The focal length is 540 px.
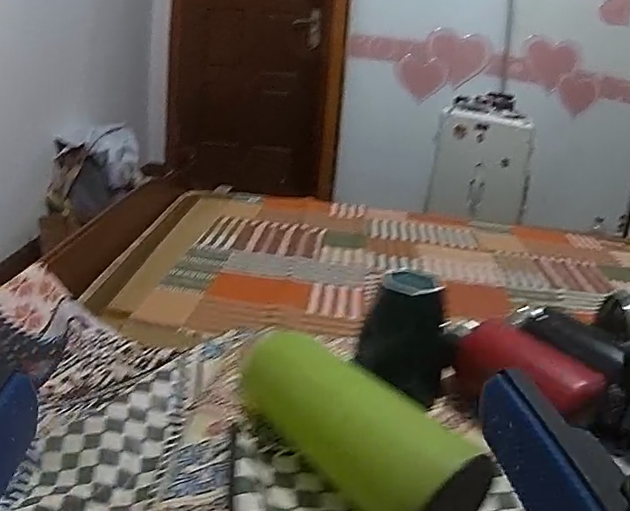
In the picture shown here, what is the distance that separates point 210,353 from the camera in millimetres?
436

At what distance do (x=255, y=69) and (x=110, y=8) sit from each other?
87.5 centimetres

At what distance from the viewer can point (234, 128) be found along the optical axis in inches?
112.00

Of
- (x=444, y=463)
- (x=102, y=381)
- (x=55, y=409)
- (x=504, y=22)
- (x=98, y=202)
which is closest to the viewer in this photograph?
(x=444, y=463)

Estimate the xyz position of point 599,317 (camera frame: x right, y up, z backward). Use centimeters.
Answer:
(25.6, -5.9, -43.1)

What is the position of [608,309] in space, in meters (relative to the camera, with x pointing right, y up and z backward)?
(0.256, -0.050, -0.414)

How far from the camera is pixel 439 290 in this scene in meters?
0.365

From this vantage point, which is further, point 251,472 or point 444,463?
point 251,472

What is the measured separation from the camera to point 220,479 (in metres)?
0.274

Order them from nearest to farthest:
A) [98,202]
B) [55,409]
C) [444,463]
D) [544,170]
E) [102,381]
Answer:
1. [444,463]
2. [55,409]
3. [102,381]
4. [98,202]
5. [544,170]

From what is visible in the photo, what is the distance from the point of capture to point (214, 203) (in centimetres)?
140.5

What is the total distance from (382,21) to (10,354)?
6.519 feet

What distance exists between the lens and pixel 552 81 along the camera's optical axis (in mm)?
2079

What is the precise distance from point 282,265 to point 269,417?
760 mm

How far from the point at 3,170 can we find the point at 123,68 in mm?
1090

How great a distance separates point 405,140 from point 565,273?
1211 millimetres

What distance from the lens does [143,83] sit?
2.662m

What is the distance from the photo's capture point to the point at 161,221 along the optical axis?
3.986 ft

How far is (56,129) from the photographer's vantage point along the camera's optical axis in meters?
1.801

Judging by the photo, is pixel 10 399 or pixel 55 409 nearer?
pixel 10 399

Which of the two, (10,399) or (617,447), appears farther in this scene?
(617,447)

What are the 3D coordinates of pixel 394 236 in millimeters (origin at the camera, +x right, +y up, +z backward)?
(194, 44, -1293)

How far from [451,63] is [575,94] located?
23.29 inches
